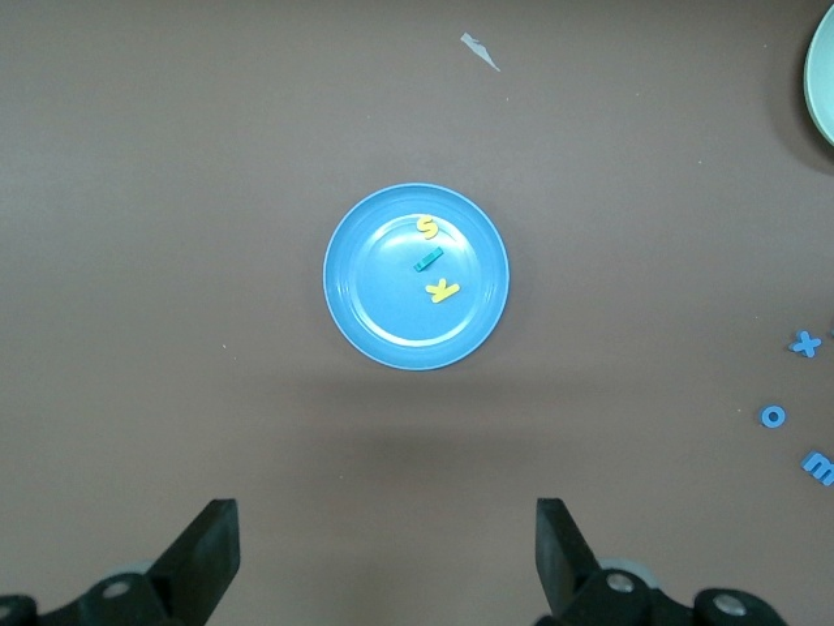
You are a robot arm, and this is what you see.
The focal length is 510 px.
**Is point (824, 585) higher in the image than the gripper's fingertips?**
No.

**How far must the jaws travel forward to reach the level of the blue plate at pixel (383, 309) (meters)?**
Approximately 0.398 meters.

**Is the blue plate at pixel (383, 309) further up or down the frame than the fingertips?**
Up.

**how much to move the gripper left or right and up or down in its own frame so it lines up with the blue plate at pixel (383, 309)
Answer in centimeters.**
3.1 centimeters left, then 3.8 centimeters up.

